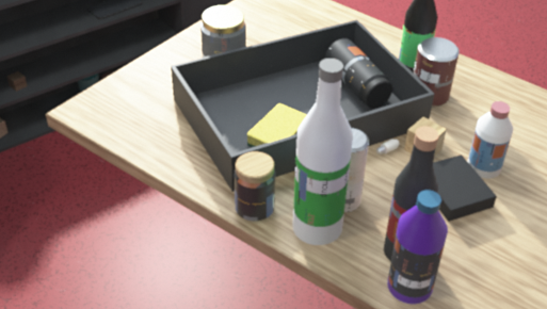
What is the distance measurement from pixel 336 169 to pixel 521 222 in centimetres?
34.7

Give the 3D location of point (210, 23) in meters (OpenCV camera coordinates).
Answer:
(-0.111, -0.232, 1.330)

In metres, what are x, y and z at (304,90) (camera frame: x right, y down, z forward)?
(0.058, -0.120, 1.384)

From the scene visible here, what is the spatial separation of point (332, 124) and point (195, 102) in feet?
1.099

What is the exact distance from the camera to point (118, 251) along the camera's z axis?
201.0 cm

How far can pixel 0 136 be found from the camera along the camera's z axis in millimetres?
2315

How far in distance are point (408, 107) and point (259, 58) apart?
30.1 centimetres

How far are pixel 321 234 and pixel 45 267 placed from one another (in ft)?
3.621

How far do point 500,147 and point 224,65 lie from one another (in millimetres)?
511

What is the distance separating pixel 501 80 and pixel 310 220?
0.579m

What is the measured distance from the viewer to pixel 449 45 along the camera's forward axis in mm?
1316

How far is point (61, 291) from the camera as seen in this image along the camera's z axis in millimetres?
1914

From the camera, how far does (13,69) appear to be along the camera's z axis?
231.8cm

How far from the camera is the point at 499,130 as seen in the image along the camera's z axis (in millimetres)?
1157

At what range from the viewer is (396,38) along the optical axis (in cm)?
152.5

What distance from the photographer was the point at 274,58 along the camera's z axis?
1.396 meters

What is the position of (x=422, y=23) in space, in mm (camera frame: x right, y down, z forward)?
(268, -235, 1314)

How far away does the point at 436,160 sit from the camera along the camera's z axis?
1251 mm
